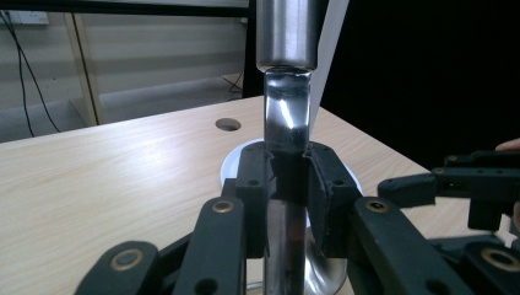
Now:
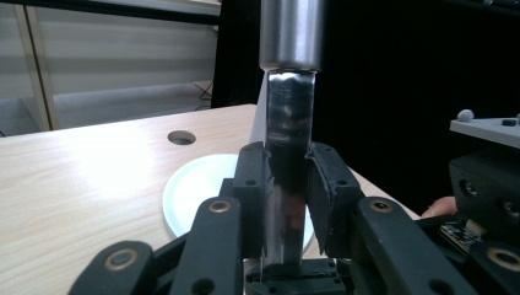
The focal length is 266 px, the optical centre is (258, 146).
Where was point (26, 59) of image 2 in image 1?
[75, 63]
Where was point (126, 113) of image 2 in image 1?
[162, 109]
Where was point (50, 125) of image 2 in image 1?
[97, 123]
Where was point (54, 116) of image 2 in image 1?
[100, 114]
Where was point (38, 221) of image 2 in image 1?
[119, 198]
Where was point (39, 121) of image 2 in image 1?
[88, 119]
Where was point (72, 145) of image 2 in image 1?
[135, 134]
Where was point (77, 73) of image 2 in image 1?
[118, 73]
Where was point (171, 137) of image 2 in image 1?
[218, 124]
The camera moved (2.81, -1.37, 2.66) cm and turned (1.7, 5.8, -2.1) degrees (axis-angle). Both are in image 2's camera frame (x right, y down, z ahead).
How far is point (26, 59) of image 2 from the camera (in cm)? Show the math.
In image 1: (75, 63)
Lens distortion: small
Without the rotation = (75, 63) rotated by (-1.7, -5.8, 2.1) degrees = (38, 58)
Disparity in x = 38 - 26 = 12 px
Pixels from centre = 38 - 258 = -220 px
Depth = (focal length * move right - pixels from centre * move ahead) / disparity = (266 * 2.81 - (-220) * 2.66) / 12 = (747.46 - (-585.2)) / 12 = 1332.66 / 12 = 111.1 cm
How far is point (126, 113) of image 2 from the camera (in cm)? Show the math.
In image 1: (162, 109)
Lens distortion: small
Without the rotation = (162, 109) rotated by (-1.7, -5.8, 2.1) degrees = (132, 111)
Disparity in x = 132 - 126 = 6 px, too small to triangulate
Depth by eye ≈ 162.6 cm
